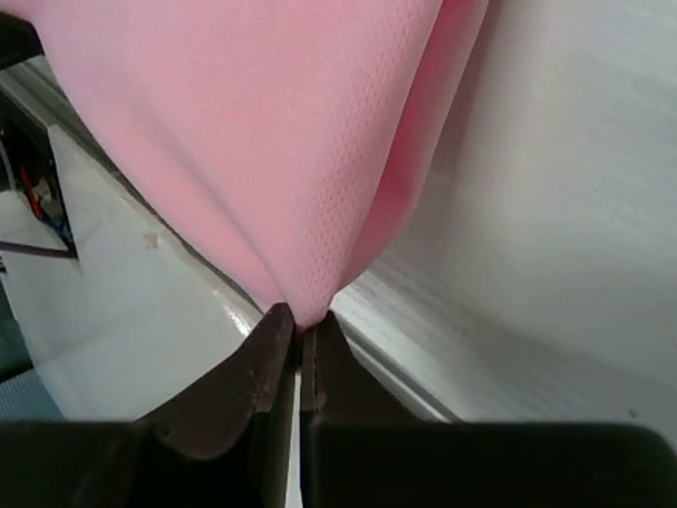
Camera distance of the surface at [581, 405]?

Its depth is about 14.8 centimetres.

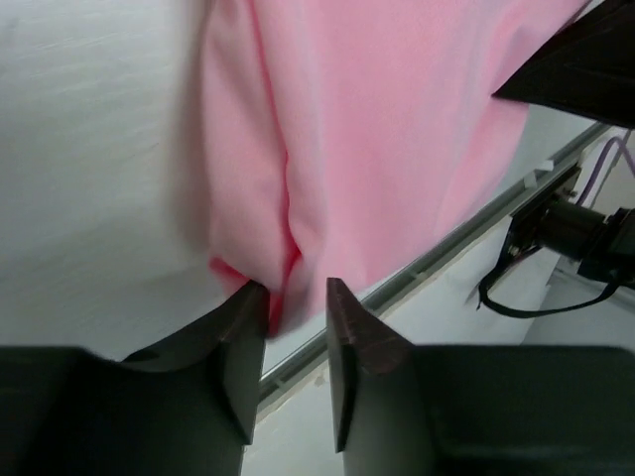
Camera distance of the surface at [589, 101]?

Its depth is about 22.5 centimetres.

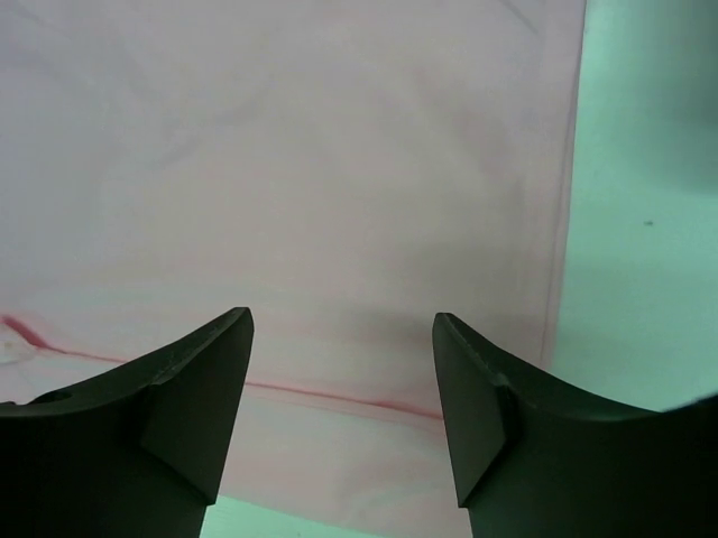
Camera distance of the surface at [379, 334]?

Its depth is about 27.6 centimetres.

